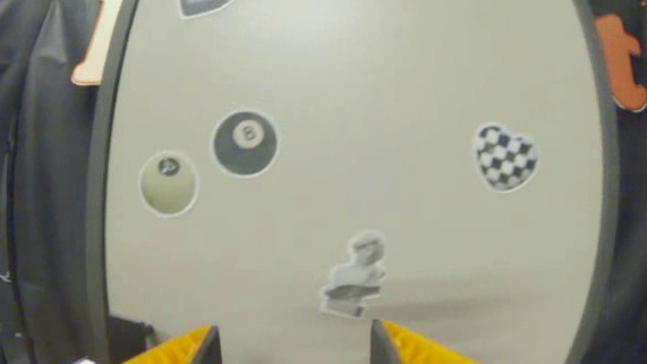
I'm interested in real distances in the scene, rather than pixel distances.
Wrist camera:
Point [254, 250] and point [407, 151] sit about 0.087 metres from each other.
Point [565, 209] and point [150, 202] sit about 0.211 metres from each other.
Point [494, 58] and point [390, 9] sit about 0.060 metres from each other.
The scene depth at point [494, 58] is 0.166 metres.
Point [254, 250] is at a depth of 0.165 metres.
